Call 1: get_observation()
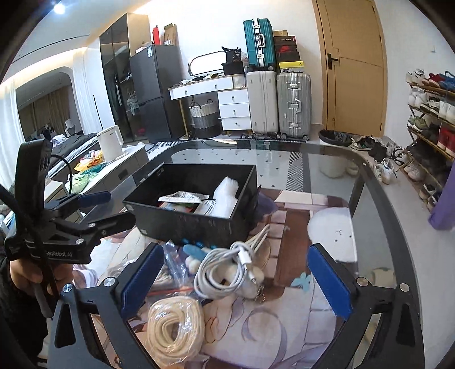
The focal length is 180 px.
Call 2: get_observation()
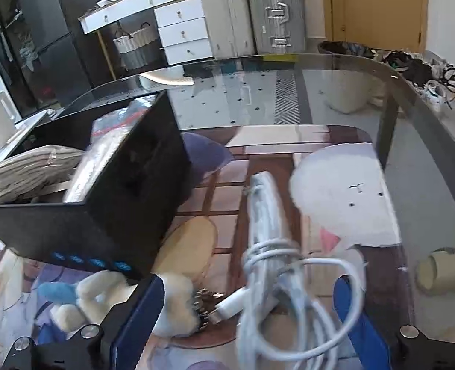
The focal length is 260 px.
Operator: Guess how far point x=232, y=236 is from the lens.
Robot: About 17.2cm.
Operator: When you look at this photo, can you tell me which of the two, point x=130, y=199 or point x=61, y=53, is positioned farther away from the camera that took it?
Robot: Point x=61, y=53.
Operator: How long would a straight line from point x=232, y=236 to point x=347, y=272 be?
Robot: About 7.8cm.
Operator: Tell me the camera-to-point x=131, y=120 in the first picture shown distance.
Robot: About 229.9cm.
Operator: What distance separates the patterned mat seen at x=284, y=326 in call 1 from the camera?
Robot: About 13.9cm.
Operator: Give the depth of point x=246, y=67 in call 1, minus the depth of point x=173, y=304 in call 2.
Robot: 135.5cm.
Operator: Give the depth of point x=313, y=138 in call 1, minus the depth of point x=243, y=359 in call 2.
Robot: 162.3cm.
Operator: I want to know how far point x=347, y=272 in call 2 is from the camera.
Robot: About 13.3cm.
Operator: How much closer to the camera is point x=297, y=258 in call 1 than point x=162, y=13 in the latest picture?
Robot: 133.4cm.
